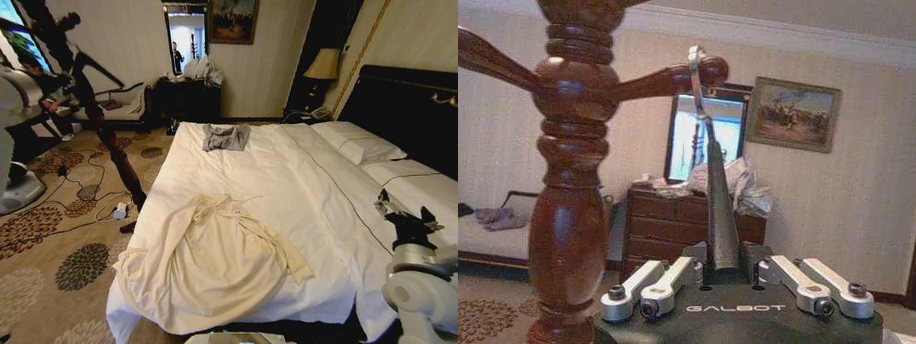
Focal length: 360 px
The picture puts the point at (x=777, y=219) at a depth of 11 feet.
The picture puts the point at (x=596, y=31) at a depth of 1 foot.
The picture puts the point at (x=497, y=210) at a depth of 11 feet.
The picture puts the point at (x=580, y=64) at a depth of 1 foot.
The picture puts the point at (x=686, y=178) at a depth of 11 feet.
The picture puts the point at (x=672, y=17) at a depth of 11 feet.
